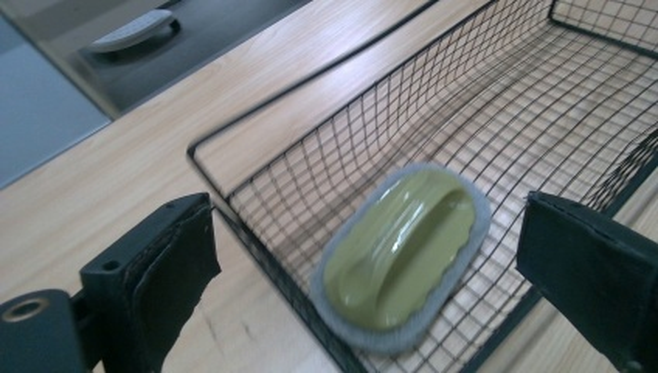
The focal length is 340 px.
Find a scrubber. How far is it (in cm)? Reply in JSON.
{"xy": [401, 250], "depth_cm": 19.2}
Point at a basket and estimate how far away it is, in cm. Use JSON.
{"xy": [517, 104], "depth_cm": 29.1}
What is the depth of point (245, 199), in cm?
28.8
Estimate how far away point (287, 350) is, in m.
0.218
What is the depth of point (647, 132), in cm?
25.3
